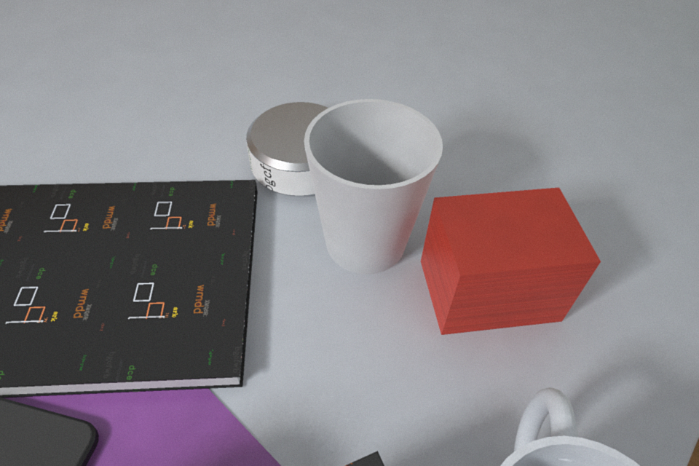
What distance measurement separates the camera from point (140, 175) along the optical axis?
42.8 centimetres

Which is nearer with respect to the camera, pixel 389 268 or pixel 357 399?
pixel 357 399

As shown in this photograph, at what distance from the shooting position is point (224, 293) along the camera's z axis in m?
0.34

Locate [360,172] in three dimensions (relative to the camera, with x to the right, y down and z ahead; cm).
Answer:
(0.8, -4.3, 37.6)

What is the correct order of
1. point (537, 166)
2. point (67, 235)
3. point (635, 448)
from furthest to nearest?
point (537, 166) > point (67, 235) > point (635, 448)

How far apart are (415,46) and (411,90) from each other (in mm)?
84

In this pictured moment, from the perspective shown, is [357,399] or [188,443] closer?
[188,443]

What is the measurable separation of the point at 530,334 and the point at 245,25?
1.493 ft

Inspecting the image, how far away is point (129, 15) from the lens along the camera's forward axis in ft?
1.96

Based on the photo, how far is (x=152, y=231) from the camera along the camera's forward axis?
37.0cm

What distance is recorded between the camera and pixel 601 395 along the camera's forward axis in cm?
31.5

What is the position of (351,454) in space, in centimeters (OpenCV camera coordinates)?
(0.1, 12.3, 28.9)

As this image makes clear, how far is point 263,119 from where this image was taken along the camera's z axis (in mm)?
424

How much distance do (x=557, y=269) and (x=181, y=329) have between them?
0.741 ft

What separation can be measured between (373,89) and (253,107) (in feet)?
0.39

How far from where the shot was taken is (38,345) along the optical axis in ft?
1.02

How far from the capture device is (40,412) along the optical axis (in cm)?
29.0

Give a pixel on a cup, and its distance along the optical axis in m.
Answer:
[370,157], 0.368 m
